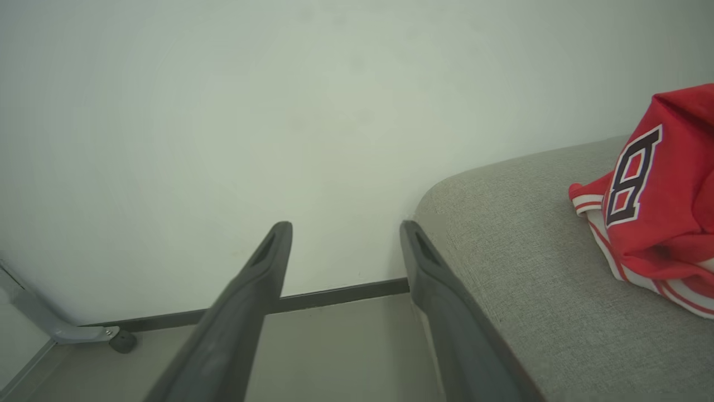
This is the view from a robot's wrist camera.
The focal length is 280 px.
Prompt: How far does pixel 191,193 lie from the point of view of this shot? [centimetres]
Response: 52.5 cm

Prompt: So how far away from us is pixel 553,308 in this picture? [centimetres]
Response: 20.3 cm

Prompt: distance from camera to pixel 469,154? [centimetres]
Response: 47.7 cm

Prompt: What depth does the camera see pixel 74,225 at? [centimetres]
Response: 57.0 cm

Prompt: Would pixel 573,297 be more than 10 cm from the camera in this shot?
Response: yes

Prompt: Camera distance of pixel 304,260? [centimetres]
Response: 61.9 cm

Prompt: how far pixel 74,225 from pixel 191,193
[centimetres]
Response: 30.5 cm

